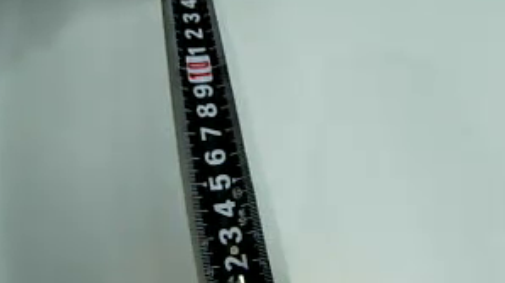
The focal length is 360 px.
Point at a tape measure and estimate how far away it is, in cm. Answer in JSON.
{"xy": [222, 214], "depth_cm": 11.8}
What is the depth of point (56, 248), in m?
0.138
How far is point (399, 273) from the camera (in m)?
0.127
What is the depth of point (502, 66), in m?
0.159
